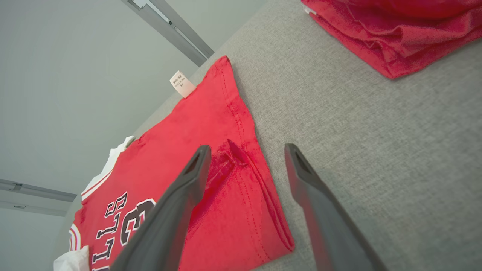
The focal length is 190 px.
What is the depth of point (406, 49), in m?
0.10
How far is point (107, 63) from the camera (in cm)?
55.6
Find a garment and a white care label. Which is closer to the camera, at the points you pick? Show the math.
Garment: at (238, 237), depth ≈ 12.9 cm
White care label: at (185, 87), depth ≈ 25.6 cm
Compare the depths: 12.9 < 25.6
Closer: garment
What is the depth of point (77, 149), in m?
0.74
